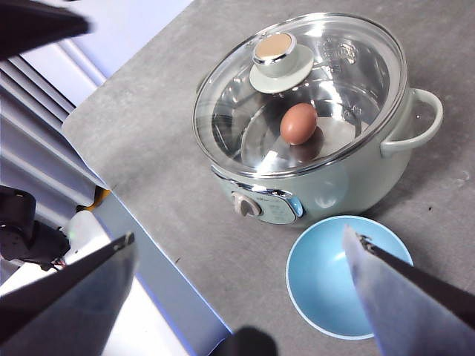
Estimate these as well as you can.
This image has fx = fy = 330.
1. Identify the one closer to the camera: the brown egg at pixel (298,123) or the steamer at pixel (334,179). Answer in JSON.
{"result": "steamer"}
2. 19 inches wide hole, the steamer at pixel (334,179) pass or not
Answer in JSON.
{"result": true}
